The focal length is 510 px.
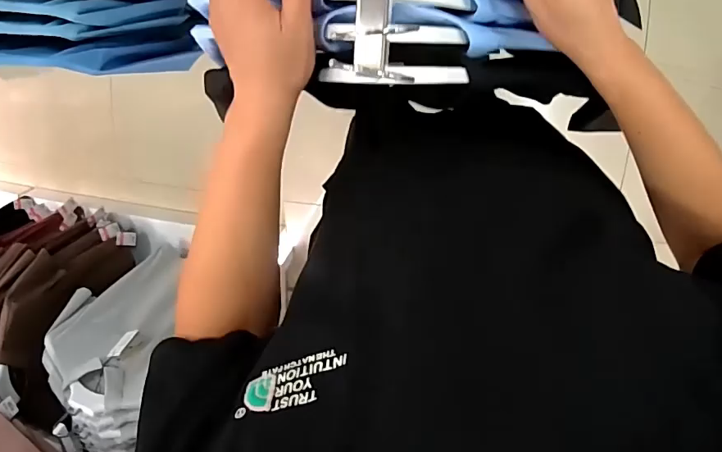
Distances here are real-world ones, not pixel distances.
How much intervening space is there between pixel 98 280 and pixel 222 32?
123.1cm

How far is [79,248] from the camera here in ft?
4.57

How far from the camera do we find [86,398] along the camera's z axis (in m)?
0.96

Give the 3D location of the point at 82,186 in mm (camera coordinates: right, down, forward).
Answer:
(-1091, -140, 1762)

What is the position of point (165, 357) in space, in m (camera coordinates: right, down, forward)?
(-0.173, 0.120, 0.417)

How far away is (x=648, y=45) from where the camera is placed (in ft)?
4.09

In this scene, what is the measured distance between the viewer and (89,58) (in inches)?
21.76

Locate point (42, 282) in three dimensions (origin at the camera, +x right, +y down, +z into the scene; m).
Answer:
(-0.863, 0.172, 1.169)

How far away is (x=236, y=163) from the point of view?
395 mm

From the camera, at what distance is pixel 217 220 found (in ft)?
1.34

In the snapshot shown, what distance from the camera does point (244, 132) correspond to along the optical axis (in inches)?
15.24

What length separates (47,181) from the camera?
1.80 meters

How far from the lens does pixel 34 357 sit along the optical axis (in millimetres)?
1087
